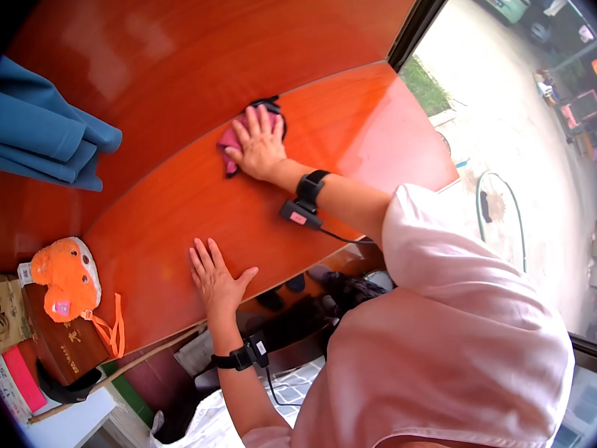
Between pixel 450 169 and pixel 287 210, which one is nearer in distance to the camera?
pixel 287 210

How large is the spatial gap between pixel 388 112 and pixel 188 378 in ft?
4.349

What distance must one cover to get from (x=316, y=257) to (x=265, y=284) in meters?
0.124

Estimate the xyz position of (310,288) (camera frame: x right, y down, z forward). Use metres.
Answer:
(0.066, 0.368, 1.282)

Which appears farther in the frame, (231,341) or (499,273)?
(231,341)

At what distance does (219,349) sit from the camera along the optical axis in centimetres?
31.0

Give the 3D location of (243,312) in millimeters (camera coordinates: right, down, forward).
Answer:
(-323, 505, 1234)

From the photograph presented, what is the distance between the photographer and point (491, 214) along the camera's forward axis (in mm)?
1516

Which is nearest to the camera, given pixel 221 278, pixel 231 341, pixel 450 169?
pixel 231 341

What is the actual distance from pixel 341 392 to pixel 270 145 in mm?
407

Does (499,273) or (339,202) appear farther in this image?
(339,202)

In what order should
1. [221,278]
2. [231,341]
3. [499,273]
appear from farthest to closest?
[221,278] > [231,341] > [499,273]

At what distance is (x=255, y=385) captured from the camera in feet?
0.936

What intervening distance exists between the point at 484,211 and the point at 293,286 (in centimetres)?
172.9

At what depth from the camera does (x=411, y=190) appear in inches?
10.29

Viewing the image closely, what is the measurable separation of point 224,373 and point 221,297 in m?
0.127

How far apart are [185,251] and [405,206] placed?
0.413m

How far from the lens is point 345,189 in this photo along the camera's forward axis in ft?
1.034

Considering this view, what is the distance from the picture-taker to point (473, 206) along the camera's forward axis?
1500mm

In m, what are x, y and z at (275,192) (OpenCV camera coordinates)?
(-0.046, -0.064, 0.464)

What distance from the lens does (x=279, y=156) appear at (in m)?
0.400

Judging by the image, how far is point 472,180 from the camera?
1537mm

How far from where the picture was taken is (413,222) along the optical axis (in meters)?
0.237
